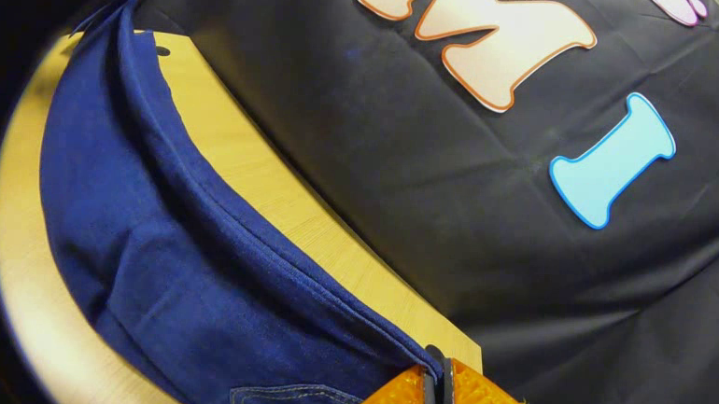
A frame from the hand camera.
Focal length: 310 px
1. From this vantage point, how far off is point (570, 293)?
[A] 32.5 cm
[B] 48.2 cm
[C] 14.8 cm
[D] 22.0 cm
B
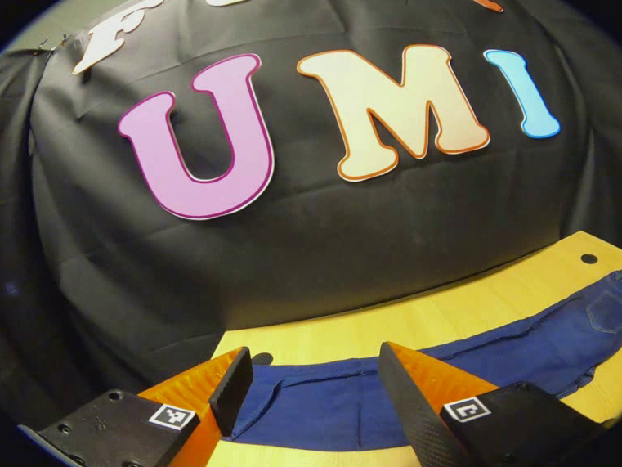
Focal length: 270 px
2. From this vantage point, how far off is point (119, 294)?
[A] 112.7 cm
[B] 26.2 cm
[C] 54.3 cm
C
